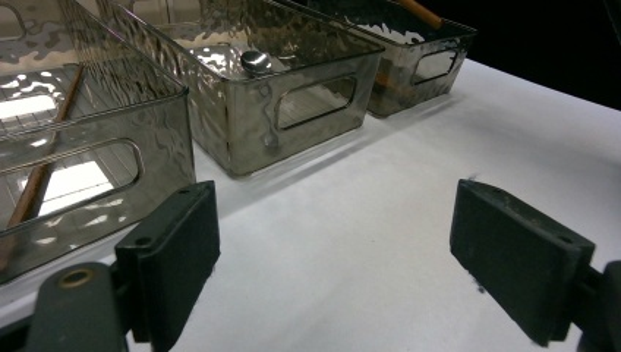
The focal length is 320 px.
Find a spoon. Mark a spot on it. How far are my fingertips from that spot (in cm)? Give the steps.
Where the fingertips would meet: at (337, 197), depth ≈ 11.4 cm
Spoon: at (255, 60), depth ≈ 36.2 cm
Ahead = object depth − fingertip depth = 36.2 − 11.4 = 24.8 cm
Right of the fingertips ≈ -7.2 cm
Down from the fingertips ≈ -13.9 cm
Total distance = √(ahead² + right² + down²) = √(24.8² + (-7.2)² + (-13.9)²) = 29.3 cm
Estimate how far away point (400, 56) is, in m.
0.29
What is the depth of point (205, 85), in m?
0.21
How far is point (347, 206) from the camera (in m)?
0.23
